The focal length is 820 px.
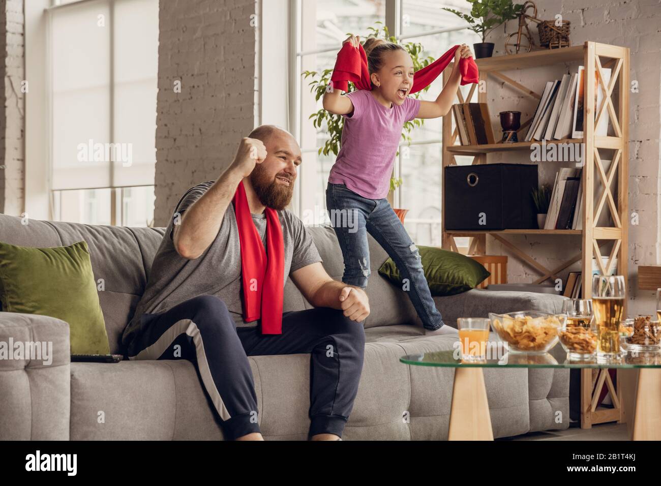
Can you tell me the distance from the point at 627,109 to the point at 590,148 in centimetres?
34

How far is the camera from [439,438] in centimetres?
281

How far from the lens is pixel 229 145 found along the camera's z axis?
18.2 ft

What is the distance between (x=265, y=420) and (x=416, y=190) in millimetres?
2875

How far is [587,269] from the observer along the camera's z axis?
11.7ft

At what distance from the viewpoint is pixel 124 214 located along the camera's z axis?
263 inches

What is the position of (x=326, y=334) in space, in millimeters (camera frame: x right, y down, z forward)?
(-11, 266, 2373)

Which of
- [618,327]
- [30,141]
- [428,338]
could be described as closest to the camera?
[618,327]

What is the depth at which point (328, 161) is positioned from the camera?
18.0 ft

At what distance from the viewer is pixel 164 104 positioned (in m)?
5.99

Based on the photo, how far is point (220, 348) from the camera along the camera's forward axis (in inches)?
80.5

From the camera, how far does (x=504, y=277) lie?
13.2ft

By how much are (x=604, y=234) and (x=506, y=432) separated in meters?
1.15

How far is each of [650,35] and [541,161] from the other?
0.75 metres

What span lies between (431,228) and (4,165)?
161 inches

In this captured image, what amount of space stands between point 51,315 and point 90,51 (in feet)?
17.1

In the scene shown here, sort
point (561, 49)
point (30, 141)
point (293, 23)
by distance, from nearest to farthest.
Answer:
point (561, 49) < point (293, 23) < point (30, 141)

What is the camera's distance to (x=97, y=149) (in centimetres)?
708

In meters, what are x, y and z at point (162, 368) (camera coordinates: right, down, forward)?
(-0.43, 0.32, 2.12)

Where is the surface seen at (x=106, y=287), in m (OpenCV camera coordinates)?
(-0.70, 0.14, 2.56)
